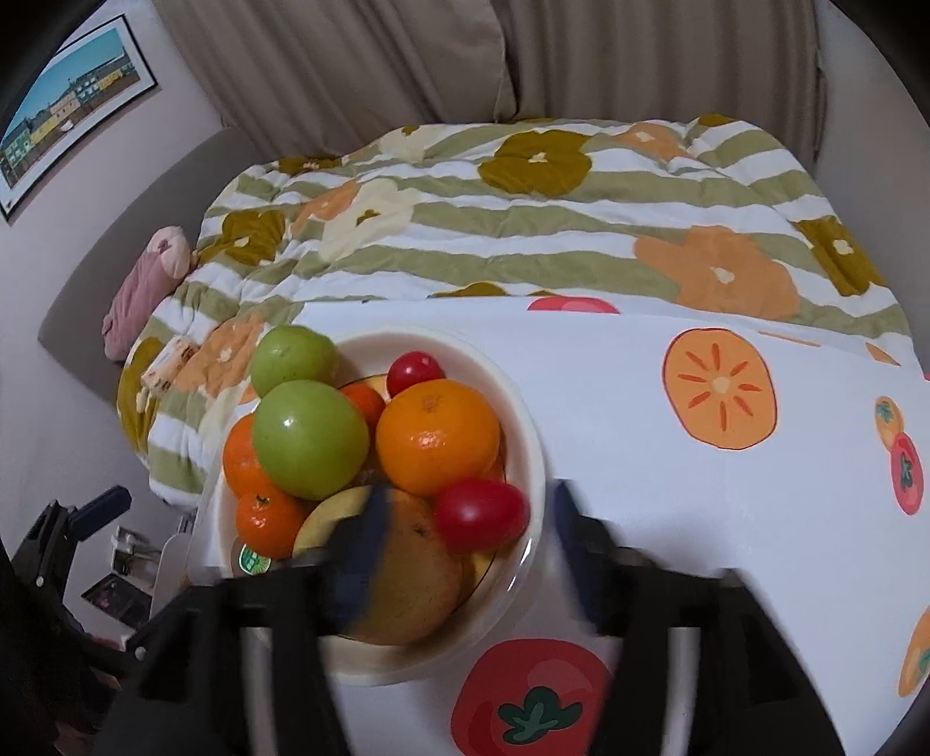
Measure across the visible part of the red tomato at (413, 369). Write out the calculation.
Real size ≈ 2.9 cm
Opposite edges: (386, 380), (436, 361)
Size in the image = √((436 - 386)² + (380 - 361)²) = 53 px
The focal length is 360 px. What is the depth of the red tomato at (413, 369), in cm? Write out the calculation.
Depth = focal length · real size / size in the image = 360 · 2.9 / 53 = 19.7 cm
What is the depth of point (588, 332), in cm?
21.7
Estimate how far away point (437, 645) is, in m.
0.12
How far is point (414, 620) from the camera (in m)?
0.11
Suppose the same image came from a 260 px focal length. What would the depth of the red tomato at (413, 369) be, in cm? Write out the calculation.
Depth = focal length · real size / size in the image = 260 · 2.9 / 53 = 14.2 cm
